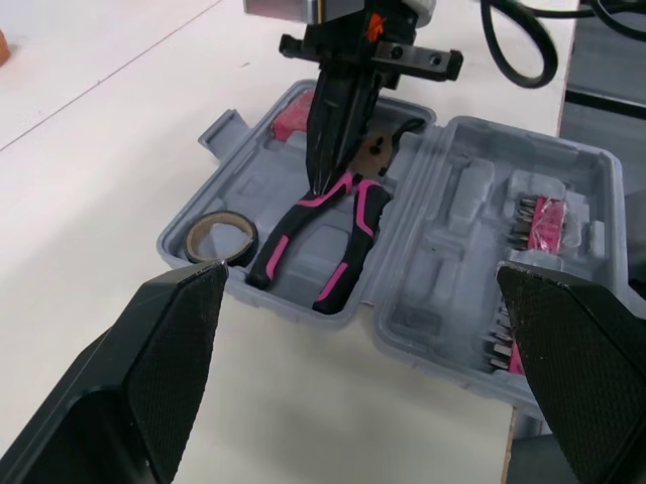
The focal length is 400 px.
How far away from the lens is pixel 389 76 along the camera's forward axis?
0.219 metres

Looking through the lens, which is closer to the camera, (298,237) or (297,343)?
(297,343)

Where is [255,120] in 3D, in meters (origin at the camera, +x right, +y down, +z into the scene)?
(-0.057, -0.100, 0.326)

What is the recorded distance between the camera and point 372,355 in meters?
0.204

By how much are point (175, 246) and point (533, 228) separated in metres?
0.215

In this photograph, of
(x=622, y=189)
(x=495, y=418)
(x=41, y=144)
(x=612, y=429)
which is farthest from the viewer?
(x=41, y=144)

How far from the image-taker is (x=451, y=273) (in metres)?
0.228

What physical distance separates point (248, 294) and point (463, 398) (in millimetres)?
120

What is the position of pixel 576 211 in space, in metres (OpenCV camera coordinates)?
(0.162, -0.020, 0.253)

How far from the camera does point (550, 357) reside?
0.079m

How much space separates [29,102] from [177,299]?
0.387 meters

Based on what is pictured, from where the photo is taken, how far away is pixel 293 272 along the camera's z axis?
0.738 ft

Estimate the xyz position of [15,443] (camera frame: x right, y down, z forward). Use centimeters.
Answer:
(-4.1, 2.7, 5.2)

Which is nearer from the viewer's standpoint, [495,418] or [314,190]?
[495,418]

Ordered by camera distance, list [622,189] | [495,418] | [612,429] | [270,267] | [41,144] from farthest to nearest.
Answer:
[41,144]
[622,189]
[270,267]
[495,418]
[612,429]

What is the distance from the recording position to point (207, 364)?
0.087 meters

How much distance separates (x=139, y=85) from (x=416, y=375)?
0.346 m

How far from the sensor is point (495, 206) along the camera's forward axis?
25.8cm

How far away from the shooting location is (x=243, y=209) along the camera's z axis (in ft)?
0.831

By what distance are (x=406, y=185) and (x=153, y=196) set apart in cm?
17.2

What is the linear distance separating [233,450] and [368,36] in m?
0.205

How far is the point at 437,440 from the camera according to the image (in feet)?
0.591
